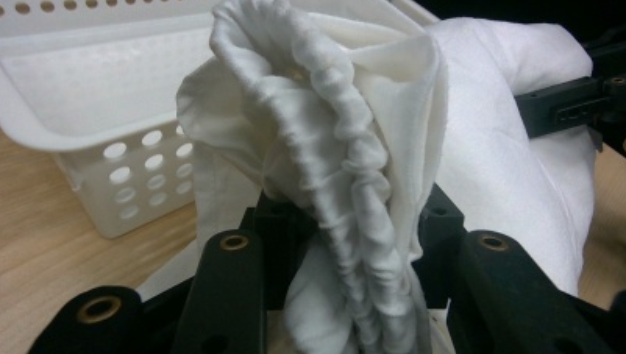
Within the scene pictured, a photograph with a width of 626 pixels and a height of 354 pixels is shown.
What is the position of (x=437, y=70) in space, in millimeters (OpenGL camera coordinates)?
(25, 22, -69)

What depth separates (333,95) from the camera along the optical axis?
6.7 cm

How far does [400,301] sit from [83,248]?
170mm

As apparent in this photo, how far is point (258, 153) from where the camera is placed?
9.4 cm

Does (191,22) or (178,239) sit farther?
(191,22)

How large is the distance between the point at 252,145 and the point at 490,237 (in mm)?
63

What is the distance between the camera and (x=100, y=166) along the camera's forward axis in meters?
0.132

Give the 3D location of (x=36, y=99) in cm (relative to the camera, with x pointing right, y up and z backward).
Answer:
(-18.1, 5.1, -21.8)

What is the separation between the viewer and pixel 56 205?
0.181m

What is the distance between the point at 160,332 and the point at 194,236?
133 millimetres

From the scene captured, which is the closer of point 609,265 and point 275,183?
point 275,183

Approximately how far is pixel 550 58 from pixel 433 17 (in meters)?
0.141

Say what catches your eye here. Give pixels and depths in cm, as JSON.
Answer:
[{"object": "basket", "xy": [75, 108], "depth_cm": 22.2}, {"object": "cloth", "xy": [348, 184], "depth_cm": 7.1}]

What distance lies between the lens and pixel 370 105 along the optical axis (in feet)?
0.233

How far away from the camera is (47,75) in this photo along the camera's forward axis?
23.2cm

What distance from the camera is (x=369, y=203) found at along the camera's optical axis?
0.066m

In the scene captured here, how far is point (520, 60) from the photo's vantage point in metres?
0.162

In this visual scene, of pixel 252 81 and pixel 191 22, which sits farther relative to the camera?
pixel 191 22
